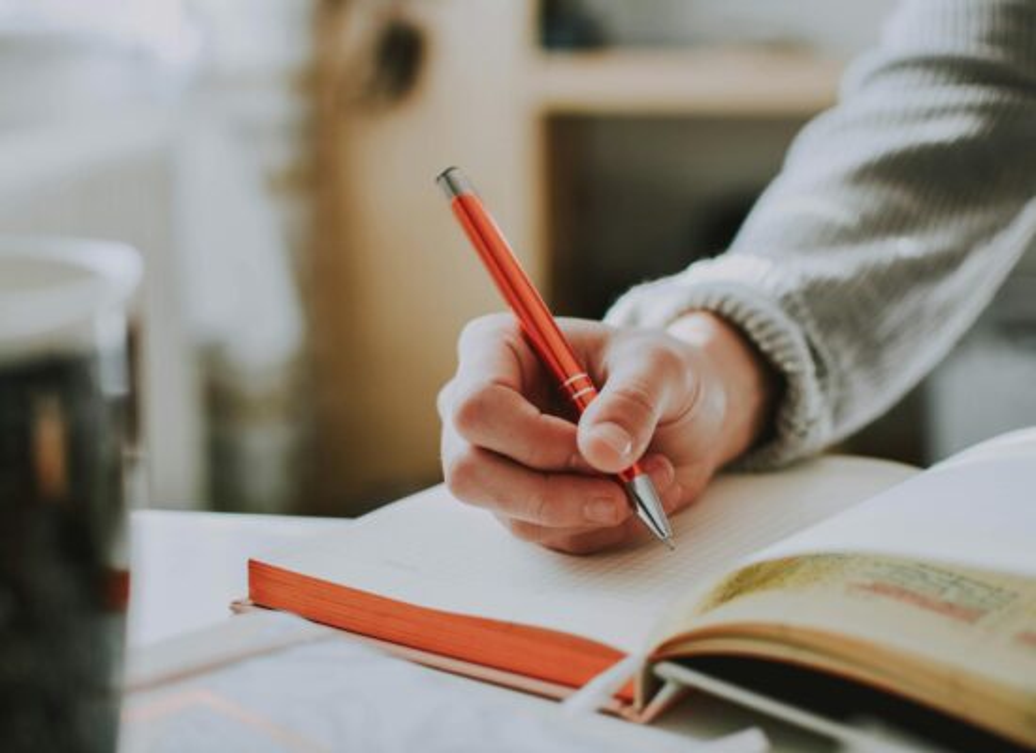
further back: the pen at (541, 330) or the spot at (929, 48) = The spot at (929, 48)
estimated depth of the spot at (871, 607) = 510 mm
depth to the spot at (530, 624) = 546 mm
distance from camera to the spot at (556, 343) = 635 mm
